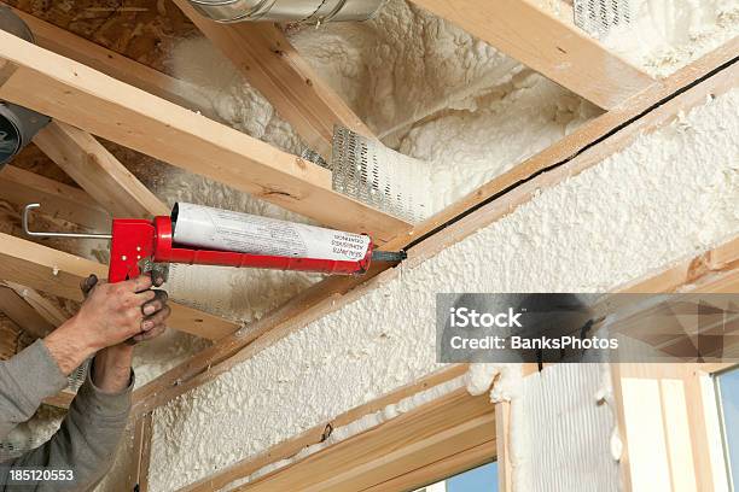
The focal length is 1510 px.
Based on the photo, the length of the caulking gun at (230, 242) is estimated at 0.5 m.
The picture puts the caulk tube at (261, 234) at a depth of 2.0 m.
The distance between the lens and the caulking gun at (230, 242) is 2.0 m.
